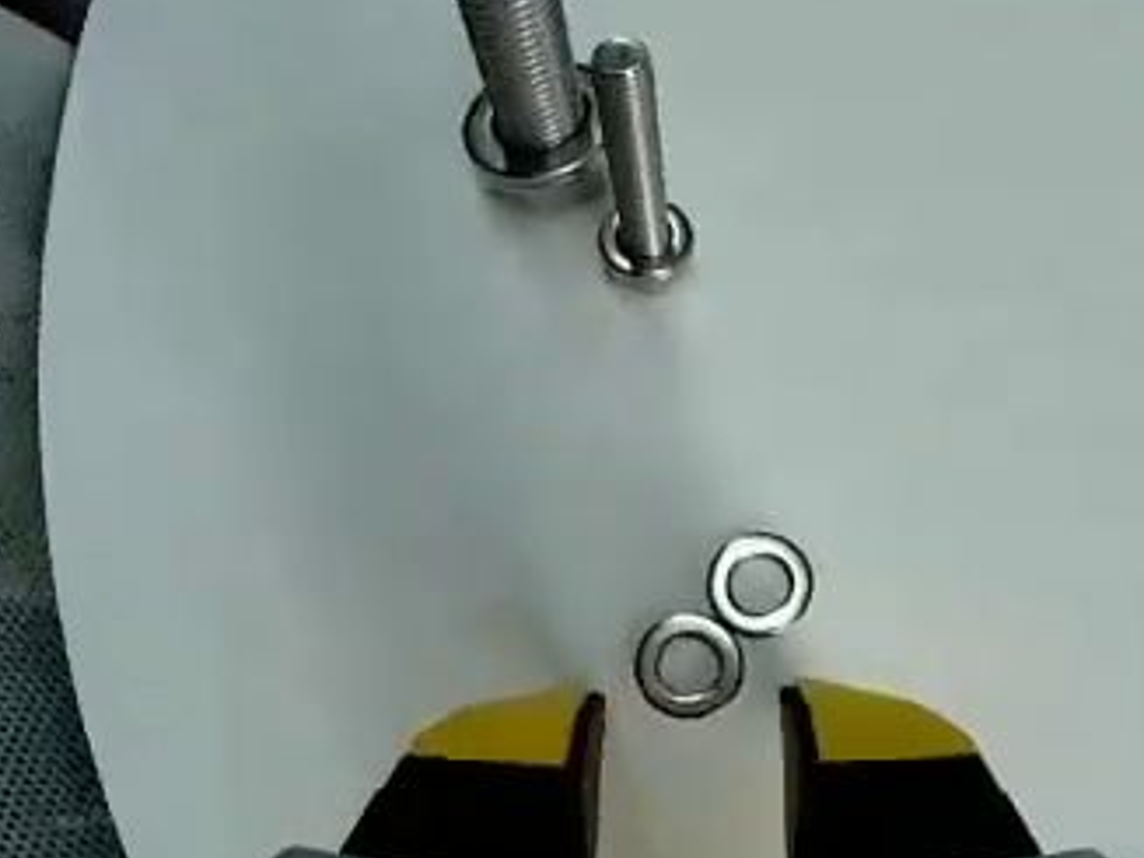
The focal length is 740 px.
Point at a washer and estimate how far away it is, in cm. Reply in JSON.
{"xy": [760, 544], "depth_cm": 13.7}
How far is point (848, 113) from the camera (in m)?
0.18
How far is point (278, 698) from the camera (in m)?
0.13
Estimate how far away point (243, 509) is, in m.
0.14
